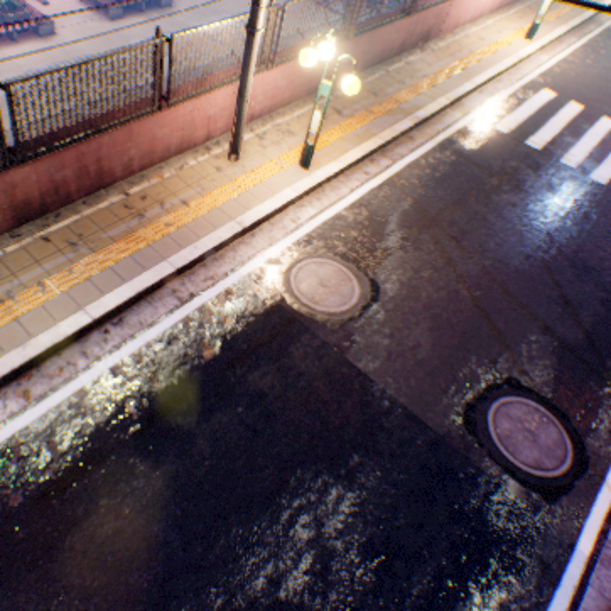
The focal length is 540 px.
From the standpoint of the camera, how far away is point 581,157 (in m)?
12.4

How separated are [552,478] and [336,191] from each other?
5.37 m

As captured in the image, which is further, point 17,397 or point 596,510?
point 596,510

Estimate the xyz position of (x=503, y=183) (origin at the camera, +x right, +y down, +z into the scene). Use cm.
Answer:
(385, -249, 1107)

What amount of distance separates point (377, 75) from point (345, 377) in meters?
8.41

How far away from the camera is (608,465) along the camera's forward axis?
7.41 metres

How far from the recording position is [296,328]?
755 cm

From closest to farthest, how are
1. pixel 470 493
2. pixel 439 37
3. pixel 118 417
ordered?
pixel 118 417 < pixel 470 493 < pixel 439 37

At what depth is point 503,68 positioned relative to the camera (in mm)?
14283

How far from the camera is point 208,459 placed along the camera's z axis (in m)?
6.11

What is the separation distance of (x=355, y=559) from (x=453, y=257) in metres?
5.15

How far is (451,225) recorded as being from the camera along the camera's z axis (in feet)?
32.2

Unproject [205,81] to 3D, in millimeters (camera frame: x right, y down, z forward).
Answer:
(-1761, -3898, 8856)

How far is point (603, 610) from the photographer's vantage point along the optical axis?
246 inches

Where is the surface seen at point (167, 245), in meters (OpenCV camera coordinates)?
(-2.04, -0.90, 7.65)

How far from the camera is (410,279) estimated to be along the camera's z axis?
8.70 meters

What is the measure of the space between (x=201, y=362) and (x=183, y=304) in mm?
943

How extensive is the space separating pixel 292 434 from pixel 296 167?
4.97 m

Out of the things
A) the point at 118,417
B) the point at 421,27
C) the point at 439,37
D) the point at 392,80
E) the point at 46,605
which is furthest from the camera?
the point at 439,37

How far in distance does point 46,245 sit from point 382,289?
495 cm

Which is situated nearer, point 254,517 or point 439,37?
point 254,517

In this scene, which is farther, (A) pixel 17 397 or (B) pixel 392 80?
(B) pixel 392 80

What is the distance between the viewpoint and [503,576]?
244 inches
